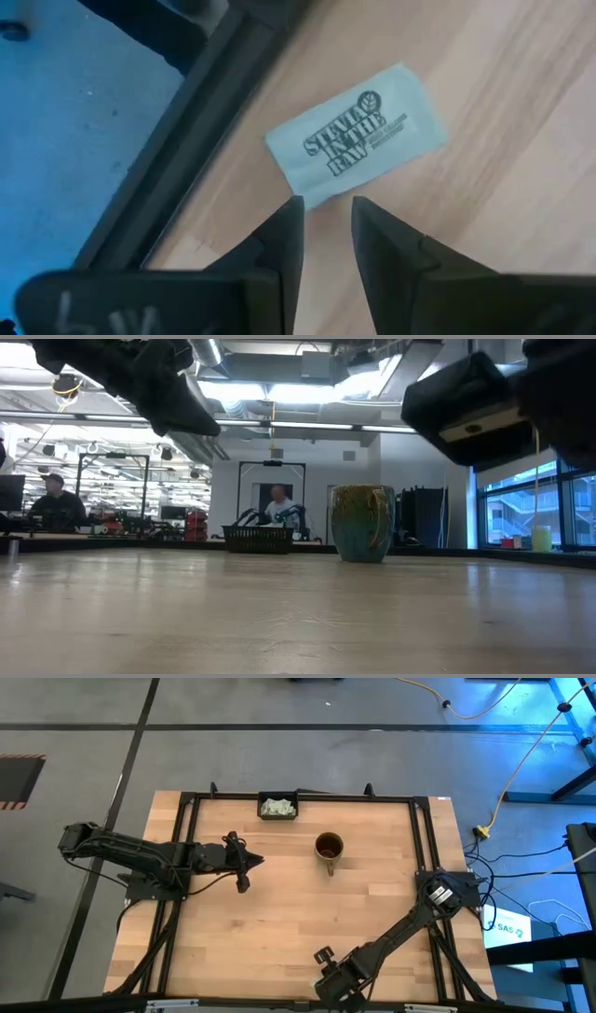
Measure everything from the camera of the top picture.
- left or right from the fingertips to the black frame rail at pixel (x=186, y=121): left
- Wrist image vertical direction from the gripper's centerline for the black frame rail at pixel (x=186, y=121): up
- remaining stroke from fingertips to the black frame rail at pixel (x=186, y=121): 0.9 in
